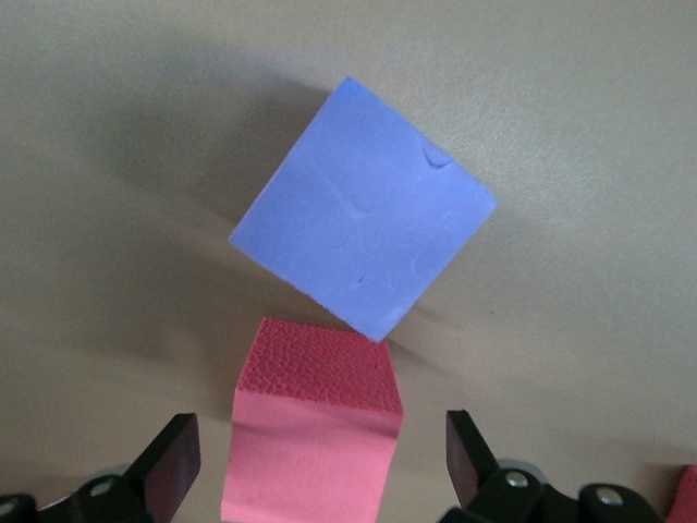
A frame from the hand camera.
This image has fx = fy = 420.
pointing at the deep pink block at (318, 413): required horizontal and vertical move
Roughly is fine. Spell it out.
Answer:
Left: zero millimetres, up: eleven millimetres
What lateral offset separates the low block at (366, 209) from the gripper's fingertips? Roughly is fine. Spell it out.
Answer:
Right: fifteen millimetres
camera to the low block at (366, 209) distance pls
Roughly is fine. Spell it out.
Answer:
One hundred twenty-three millimetres
